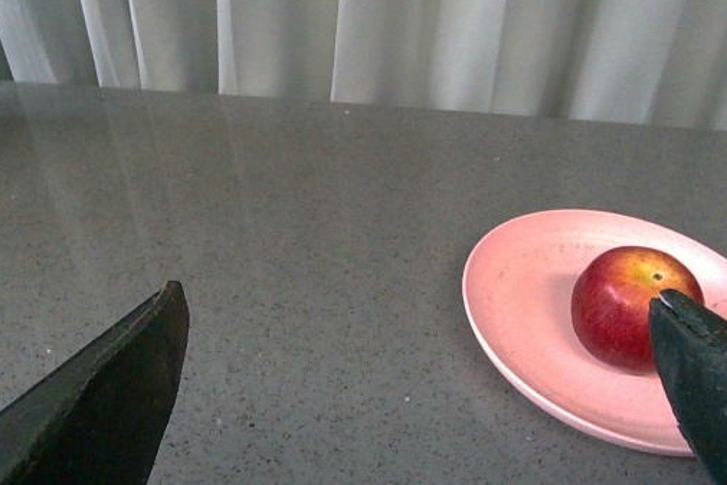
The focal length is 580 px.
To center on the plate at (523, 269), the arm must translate right.
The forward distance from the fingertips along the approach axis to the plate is 29.1 centimetres.
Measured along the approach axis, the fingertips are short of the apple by 20.2 centimetres.
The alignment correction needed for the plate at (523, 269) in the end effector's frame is 12.4 centimetres to the right and 22.3 centimetres down.
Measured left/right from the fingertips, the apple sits 15.2 centimetres to the right.
